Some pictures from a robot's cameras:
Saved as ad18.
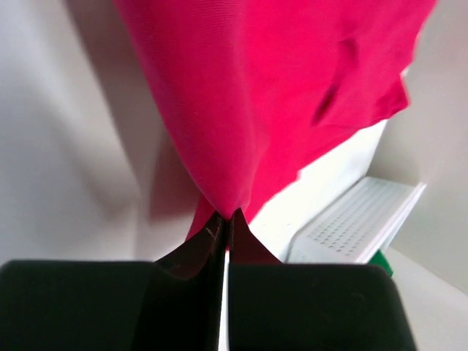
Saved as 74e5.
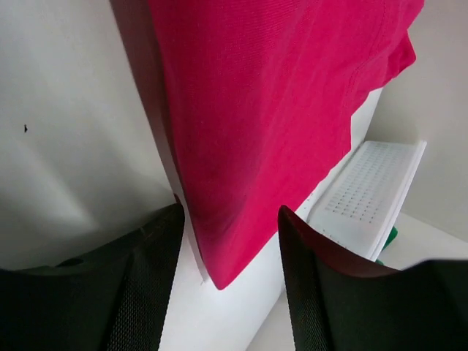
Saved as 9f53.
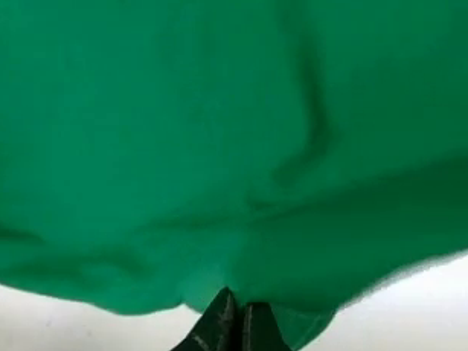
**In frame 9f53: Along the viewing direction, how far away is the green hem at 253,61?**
24.6 centimetres

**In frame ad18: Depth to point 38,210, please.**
14.4 centimetres

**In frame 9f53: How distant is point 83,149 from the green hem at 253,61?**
9.9 centimetres

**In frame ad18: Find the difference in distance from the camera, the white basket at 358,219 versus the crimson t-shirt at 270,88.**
28.5 centimetres

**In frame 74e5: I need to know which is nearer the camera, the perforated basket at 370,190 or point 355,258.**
Point 355,258

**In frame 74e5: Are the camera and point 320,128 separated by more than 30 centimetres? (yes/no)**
No

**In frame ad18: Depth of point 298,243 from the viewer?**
48.3 centimetres

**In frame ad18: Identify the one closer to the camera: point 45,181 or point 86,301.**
Point 86,301

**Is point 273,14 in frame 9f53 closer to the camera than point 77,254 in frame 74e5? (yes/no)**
No

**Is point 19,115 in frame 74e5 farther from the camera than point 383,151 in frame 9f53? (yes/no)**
No

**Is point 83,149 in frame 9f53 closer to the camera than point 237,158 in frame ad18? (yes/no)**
No

